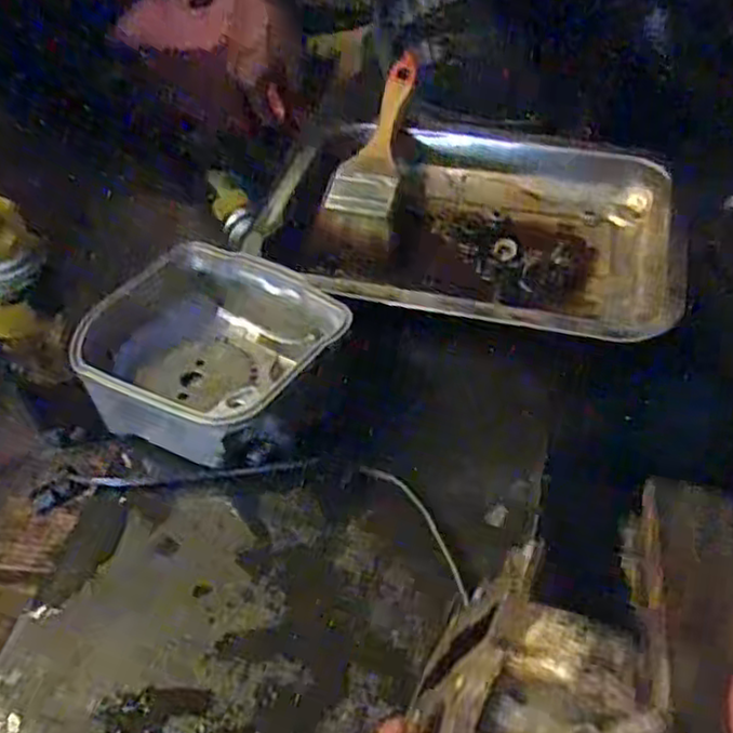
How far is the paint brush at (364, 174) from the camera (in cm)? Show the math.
Opposite edges: (406, 51), (375, 259)
Physical size across the view ≈ 14.2 cm
Apparent size = sqrt((406 - 375)^2 + (259 - 51)^2) = 210 px
Focal length ≈ 770 px
Distance from the camera = focal length * physical size / apparent size = 770 * 14.2 / 210 = 52.1 cm
